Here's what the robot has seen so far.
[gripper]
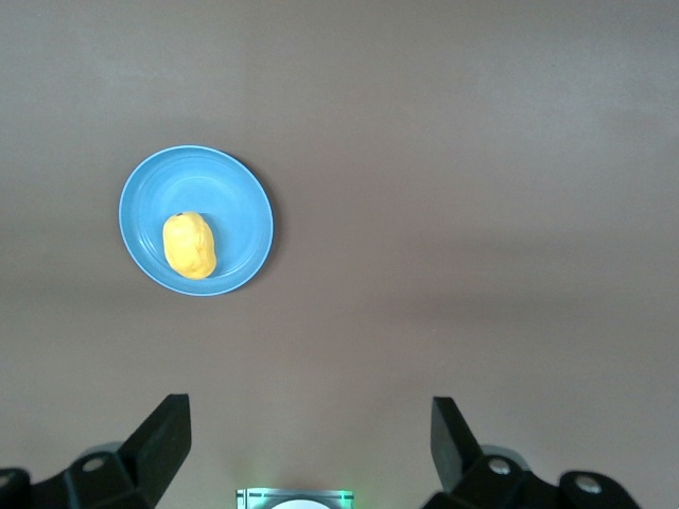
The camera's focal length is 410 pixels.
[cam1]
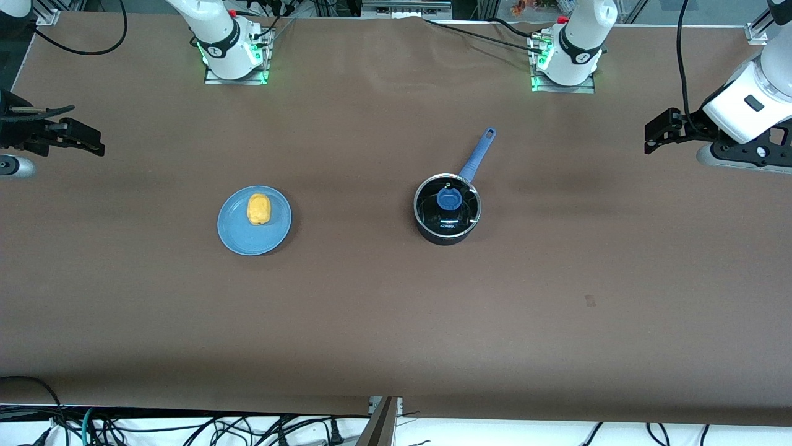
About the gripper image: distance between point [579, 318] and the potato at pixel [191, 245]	21.9 inches
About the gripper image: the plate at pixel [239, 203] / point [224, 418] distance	13.3 inches
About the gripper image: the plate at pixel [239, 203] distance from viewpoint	21.3 inches
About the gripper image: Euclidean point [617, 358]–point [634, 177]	10.8 inches
